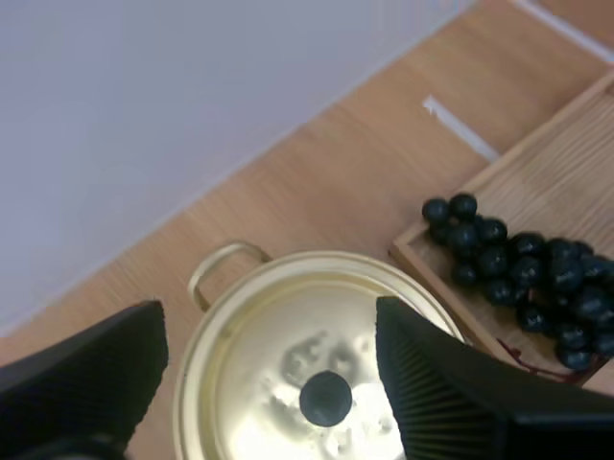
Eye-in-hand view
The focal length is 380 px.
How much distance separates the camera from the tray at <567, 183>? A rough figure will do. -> ~31 centimeters
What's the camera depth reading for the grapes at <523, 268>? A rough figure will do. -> ~25 centimeters
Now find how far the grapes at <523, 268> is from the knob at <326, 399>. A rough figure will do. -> ~16 centimeters
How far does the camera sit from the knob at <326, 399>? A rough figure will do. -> ~18 centimeters
